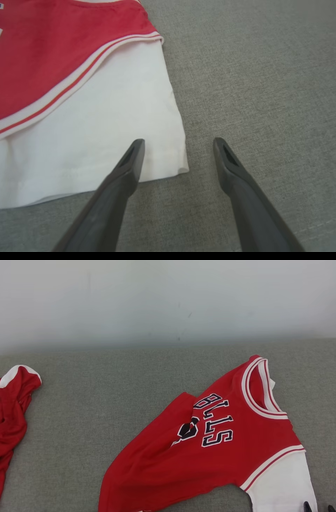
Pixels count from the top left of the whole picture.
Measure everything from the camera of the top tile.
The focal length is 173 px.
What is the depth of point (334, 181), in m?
0.106
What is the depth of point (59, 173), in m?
0.109
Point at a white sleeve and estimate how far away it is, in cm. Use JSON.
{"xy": [93, 133], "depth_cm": 12.1}
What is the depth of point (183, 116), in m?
0.126
